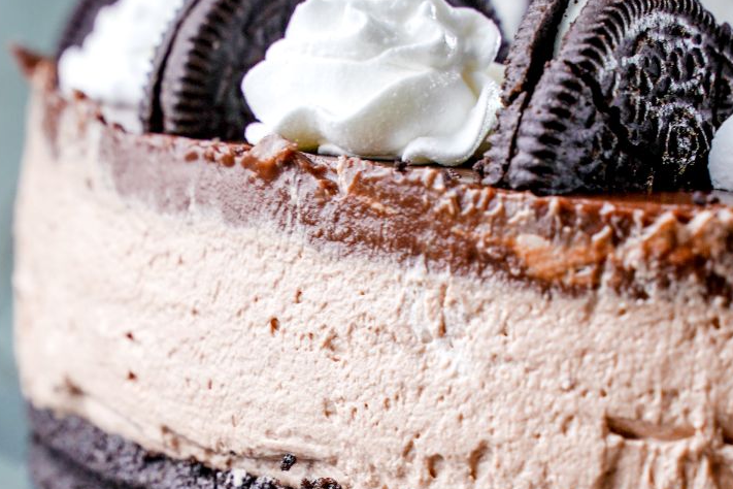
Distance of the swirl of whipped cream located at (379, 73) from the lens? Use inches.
about 16.1 inches
